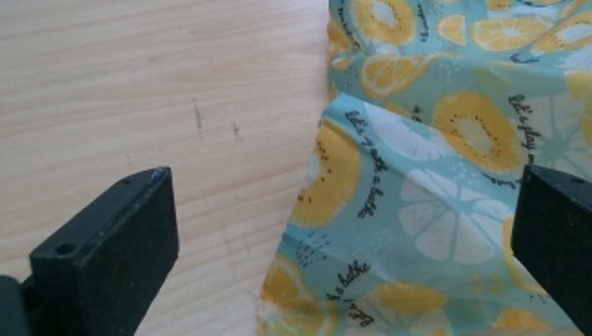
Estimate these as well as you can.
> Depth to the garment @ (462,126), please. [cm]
It's 15.1 cm away.
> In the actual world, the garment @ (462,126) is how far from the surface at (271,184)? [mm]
About 102 mm apart.
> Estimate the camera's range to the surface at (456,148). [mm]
It's about 147 mm away.
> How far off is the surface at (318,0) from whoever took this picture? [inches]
It's 13.4 in away.
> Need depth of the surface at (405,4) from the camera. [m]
About 0.257 m.
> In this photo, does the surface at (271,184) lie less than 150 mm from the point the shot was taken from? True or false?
false
